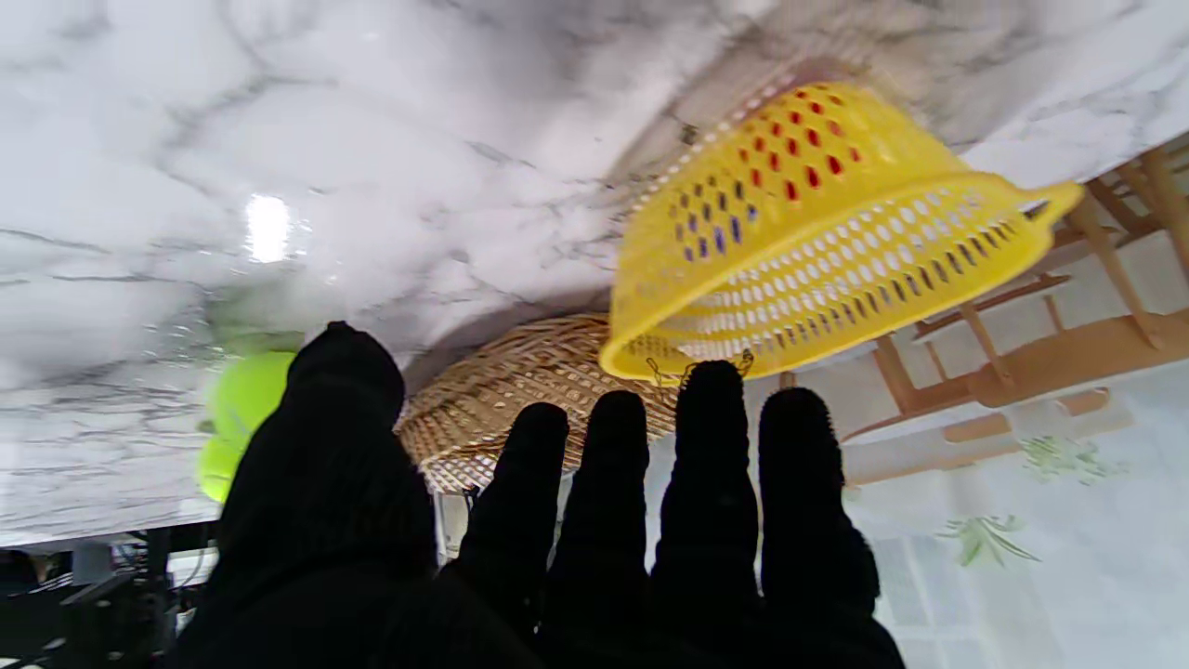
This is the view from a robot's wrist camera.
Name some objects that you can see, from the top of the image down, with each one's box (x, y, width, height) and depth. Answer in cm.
1. yellow plastic basket: [600, 83, 481, 300], 14.6 cm
2. wooden chair: [844, 136, 345, 304], 49.4 cm
3. brown wicker basket: [396, 314, 279, 178], 32.5 cm

